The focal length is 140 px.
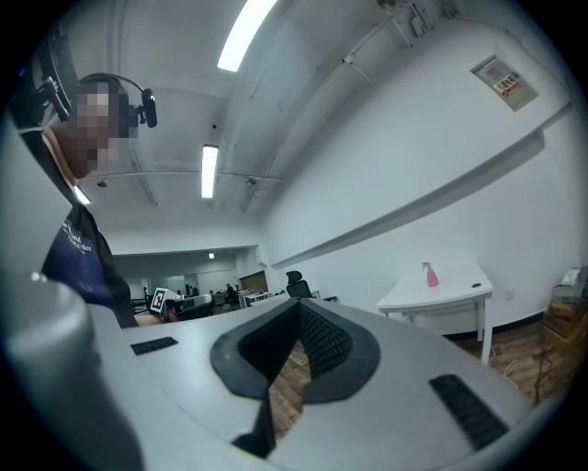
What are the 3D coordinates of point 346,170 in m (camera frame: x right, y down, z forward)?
(0.622, -0.784, 1.610)

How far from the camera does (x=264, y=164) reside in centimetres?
265.0

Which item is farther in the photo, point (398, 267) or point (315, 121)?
point (315, 121)

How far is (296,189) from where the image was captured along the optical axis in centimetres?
252.2

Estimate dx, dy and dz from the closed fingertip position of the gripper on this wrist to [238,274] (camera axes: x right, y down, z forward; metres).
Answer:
(-2.533, 1.744, 5.452)

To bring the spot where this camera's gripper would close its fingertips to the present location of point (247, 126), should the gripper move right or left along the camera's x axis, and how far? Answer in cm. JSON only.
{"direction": "left", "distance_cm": 77.9}

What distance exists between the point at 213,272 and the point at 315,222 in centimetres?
511.8

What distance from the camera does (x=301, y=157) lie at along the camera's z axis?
92.24 inches

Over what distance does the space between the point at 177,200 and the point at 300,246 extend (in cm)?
346.3

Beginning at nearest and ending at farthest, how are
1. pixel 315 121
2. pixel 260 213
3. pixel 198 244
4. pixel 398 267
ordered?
pixel 398 267 < pixel 315 121 < pixel 198 244 < pixel 260 213

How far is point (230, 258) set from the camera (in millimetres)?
5601

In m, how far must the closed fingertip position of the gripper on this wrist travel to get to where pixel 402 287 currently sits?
1.48

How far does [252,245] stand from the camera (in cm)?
373.3

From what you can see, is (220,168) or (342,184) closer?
(342,184)

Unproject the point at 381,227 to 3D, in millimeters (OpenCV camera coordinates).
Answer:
(969, -59, 1452)

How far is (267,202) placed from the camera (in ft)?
11.80

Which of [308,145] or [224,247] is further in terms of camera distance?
[224,247]

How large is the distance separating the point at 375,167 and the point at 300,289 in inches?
75.19

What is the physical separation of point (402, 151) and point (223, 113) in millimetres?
2385

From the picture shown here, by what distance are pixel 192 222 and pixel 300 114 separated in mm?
3407

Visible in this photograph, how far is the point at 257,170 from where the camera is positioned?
2.77 meters

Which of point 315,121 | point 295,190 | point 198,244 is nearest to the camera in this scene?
point 315,121

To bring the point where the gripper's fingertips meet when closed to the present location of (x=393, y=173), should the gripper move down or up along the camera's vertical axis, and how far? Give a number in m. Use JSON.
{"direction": "up", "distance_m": 0.641}

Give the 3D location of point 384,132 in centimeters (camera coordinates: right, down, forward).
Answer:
(93.3, -107.2, 115.2)

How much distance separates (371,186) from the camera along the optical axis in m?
1.36

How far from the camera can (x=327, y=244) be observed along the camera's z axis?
216.5 centimetres

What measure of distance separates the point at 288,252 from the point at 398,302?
2.22 meters
